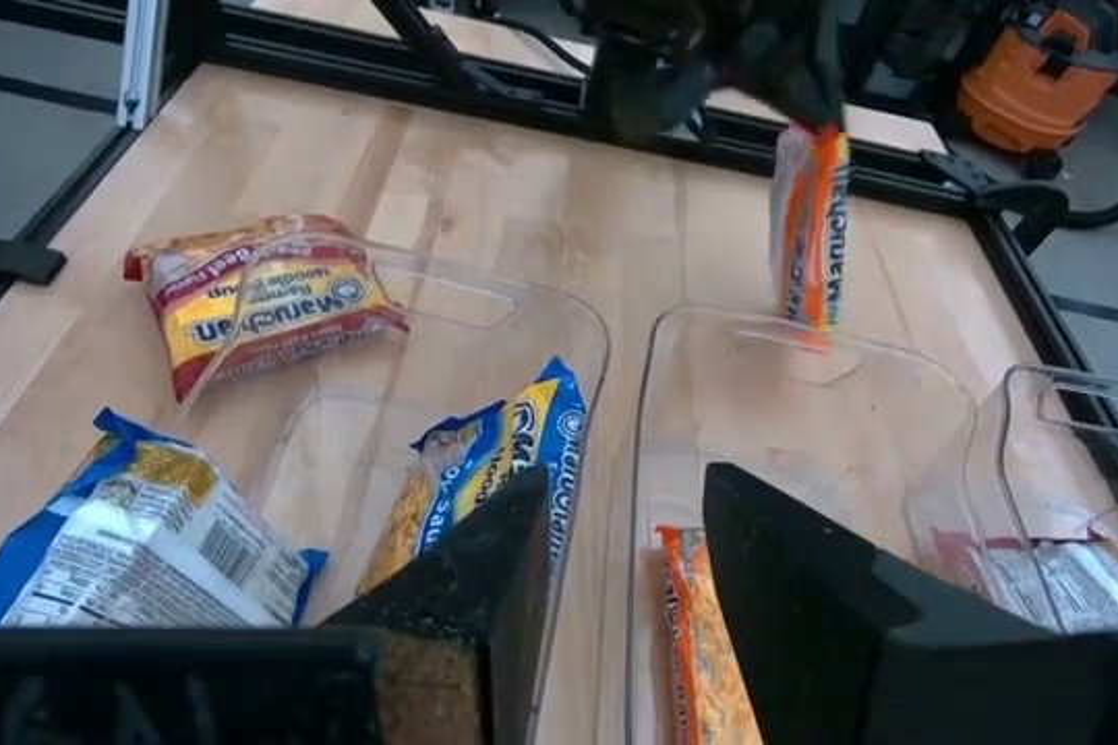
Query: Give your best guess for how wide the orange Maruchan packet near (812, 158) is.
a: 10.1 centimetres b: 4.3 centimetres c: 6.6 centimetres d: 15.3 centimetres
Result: b
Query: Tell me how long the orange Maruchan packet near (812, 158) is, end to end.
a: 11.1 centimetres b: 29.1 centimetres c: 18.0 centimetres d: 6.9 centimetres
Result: a
